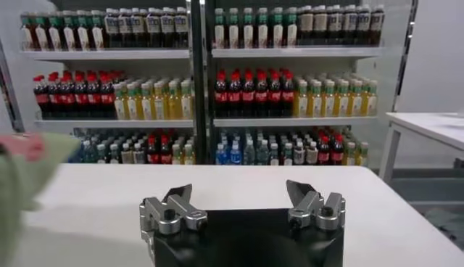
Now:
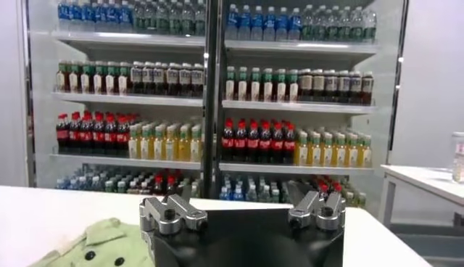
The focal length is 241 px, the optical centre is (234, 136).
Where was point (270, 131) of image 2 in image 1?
[266, 82]
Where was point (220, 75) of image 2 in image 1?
[207, 19]
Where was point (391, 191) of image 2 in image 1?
[395, 140]
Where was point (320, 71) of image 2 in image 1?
[323, 8]
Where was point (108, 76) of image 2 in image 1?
[80, 28]
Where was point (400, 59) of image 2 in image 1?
out of view
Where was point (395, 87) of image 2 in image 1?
[409, 23]
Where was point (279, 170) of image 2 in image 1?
[277, 124]
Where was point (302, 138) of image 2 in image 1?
[302, 87]
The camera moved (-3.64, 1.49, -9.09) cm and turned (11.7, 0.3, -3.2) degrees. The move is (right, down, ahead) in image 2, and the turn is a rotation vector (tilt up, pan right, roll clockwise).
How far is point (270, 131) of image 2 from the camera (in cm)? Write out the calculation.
In image 1: (266, 82)
Lens distortion: small
With the camera's turn undone = (266, 82) rotated by (-11.7, -0.3, 3.2) degrees = (266, 134)
Disparity in x = 266 - 270 = -4 px, too small to triangulate
Depth by eye ≈ 142.6 cm
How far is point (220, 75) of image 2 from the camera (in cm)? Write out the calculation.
In image 1: (207, 19)
Lens distortion: small
With the camera's turn undone = (207, 19) rotated by (-11.7, -0.3, 3.2) degrees = (213, 74)
Disparity in x = 213 - 220 = -7 px, too small to triangulate
Depth by eye ≈ 130.8 cm
